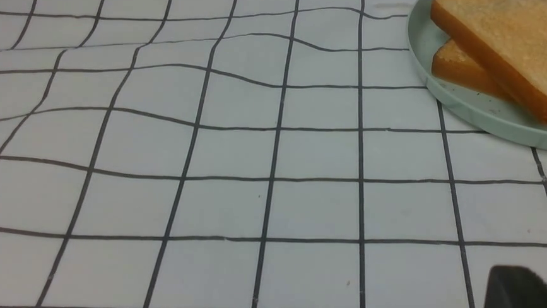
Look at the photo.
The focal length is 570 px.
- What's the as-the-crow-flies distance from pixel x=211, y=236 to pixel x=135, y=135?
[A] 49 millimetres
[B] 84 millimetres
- B
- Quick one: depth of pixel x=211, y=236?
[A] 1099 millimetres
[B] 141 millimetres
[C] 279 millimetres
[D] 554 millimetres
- C
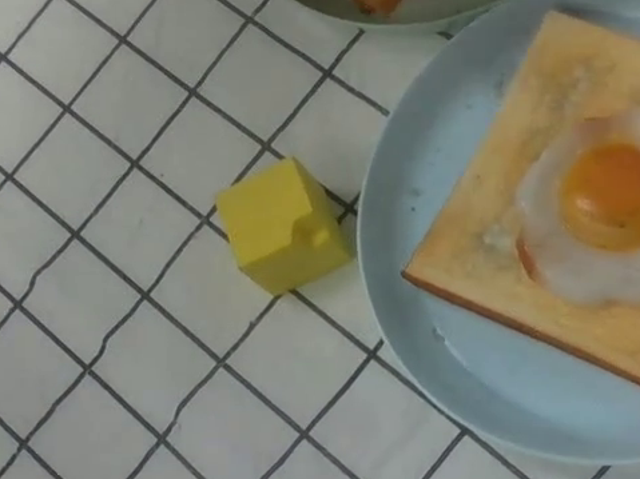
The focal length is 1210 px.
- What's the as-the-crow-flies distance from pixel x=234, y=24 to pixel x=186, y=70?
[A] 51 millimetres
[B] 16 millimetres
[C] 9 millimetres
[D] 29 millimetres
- D
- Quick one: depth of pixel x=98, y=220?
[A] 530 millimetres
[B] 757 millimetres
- A
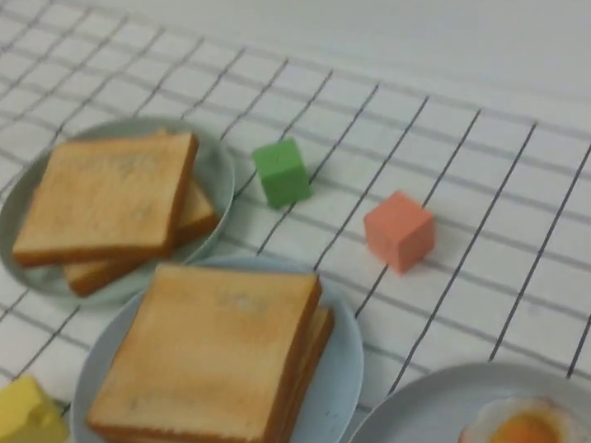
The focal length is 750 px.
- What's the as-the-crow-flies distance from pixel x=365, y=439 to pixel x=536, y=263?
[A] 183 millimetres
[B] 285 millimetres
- A
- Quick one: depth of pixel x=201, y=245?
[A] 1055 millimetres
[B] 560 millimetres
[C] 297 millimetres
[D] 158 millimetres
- B
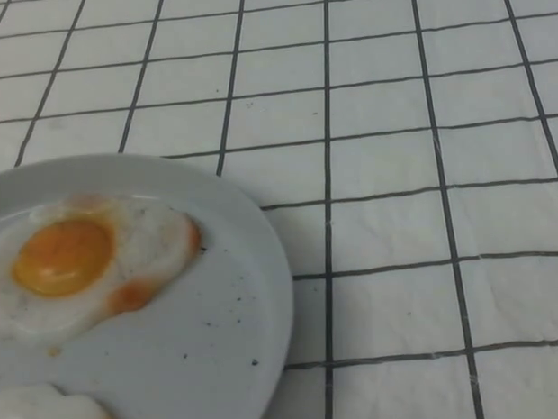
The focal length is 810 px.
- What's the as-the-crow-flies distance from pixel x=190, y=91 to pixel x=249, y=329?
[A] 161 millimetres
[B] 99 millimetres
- A
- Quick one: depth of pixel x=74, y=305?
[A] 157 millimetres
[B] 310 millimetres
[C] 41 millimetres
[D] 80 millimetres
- B
